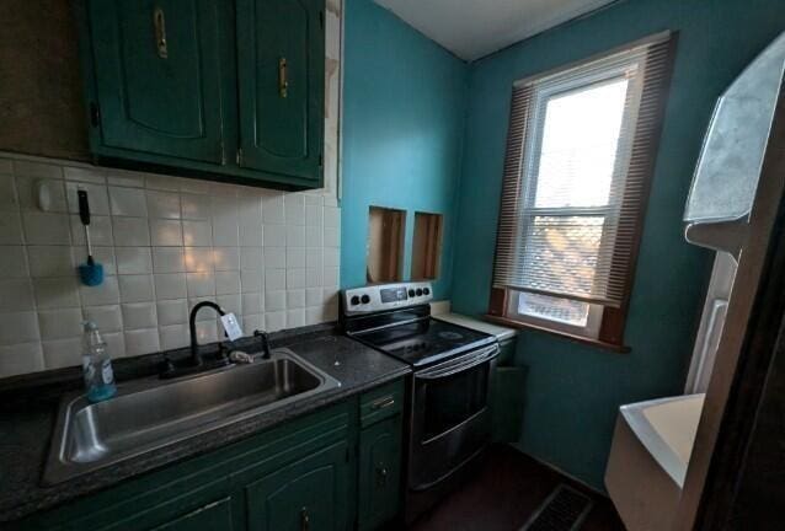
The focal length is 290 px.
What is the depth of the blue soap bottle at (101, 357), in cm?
101.6
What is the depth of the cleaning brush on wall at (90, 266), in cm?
103.3
